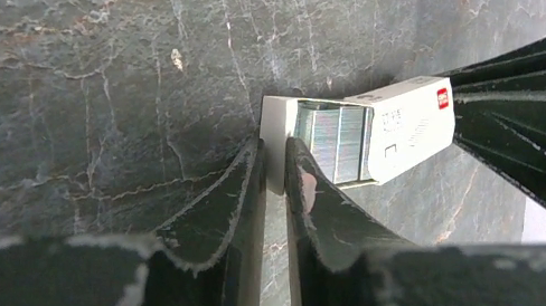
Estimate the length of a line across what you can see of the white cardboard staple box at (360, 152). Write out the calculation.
Physical size: about 3.2 cm
Endpoints: (353, 96), (365, 184)
Apparent size = sqrt((365 - 353)^2 + (184 - 96)^2) = 89 px
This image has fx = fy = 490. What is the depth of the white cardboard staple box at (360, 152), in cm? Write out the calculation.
Depth = focal length * physical size / apparent size = 490 * 3.2 / 89 = 17.6 cm
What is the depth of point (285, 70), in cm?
16.1
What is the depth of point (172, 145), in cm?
12.7
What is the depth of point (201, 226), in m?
0.08
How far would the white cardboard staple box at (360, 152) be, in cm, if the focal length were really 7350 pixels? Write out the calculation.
Depth = focal length * physical size / apparent size = 7350 * 3.2 / 89 = 264.3 cm
